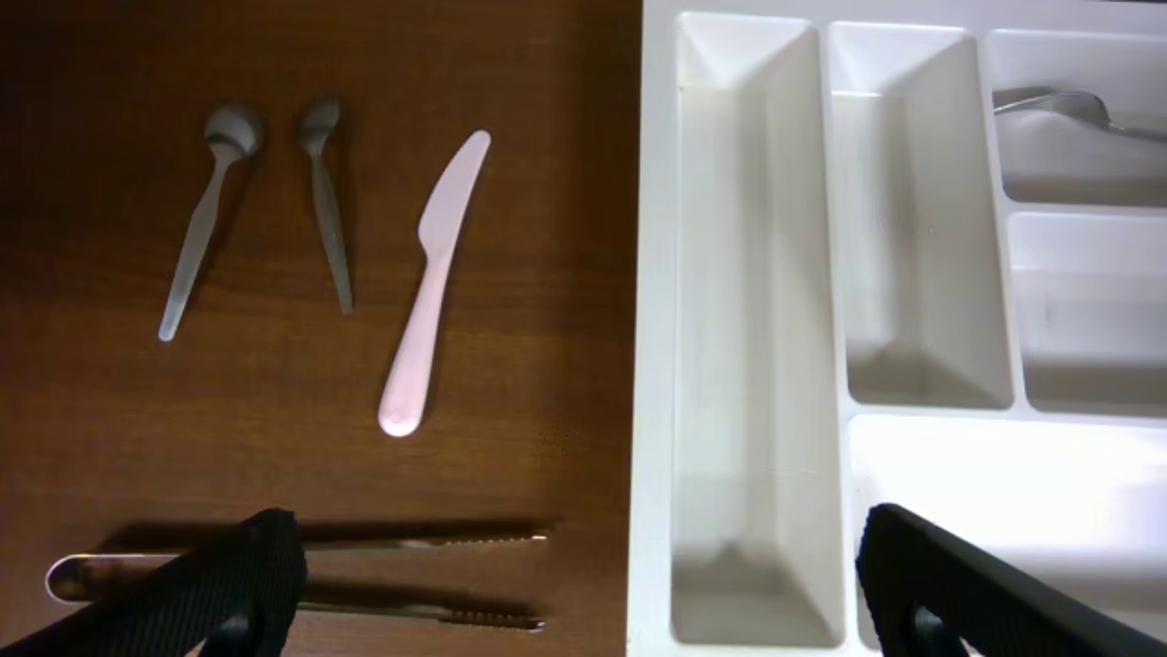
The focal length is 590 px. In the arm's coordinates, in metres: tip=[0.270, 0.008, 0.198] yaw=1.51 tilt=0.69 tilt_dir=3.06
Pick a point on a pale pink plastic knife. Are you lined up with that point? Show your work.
Pale pink plastic knife: pixel (403, 400)
Spot straight below the gripper: (574, 493)
Offset right in the image ≈ -0.087 m
Offset up in the image ≈ 0.044 m
Image right, in the arm's axes = (cos(yaw), sin(yaw)) = (cos(1.51), sin(1.51)) = (0.061, 0.998)
Image up, in the arm's axes = (-sin(yaw), cos(yaw)) = (-0.998, 0.061)
Move = offset right × image right + offset up × image up = -0.087 × (0.061, 0.998) + 0.044 × (-0.998, 0.061) = (-0.049, -0.084) m
Target = tip + move = (0.270, 0.008) + (-0.049, -0.084) = (0.221, -0.076) m
Length of the move = √((-0.049)² + (-0.084)²) = 0.097 m
Lined up (within 0.02 m)? 0.097 ≥ 0.02, so no
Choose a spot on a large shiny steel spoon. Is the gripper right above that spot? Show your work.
Large shiny steel spoon: pixel (232, 130)
Spot straight below the gripper: (574, 493)
Offset right in the image ≈ -0.192 m
Offset up in the image ≈ 0.192 m
Image right, in the arm's axes = (cos(yaw), sin(yaw)) = (cos(1.51), sin(1.51)) = (0.061, 0.998)
Image up, in the arm's axes = (-sin(yaw), cos(yaw)) = (-0.998, 0.061)
Move = offset right × image right + offset up × image up = -0.192 × (0.061, 0.998) + 0.192 × (-0.998, 0.061) = (-0.203, -0.180) m
Target = tip + move = (0.270, 0.008) + (-0.203, -0.180) = (0.067, -0.172) m
Length of the move = √((-0.203)² + (-0.180)²) = 0.271 m
Lined up (within 0.02 m)? 0.271 ≥ 0.02, so no
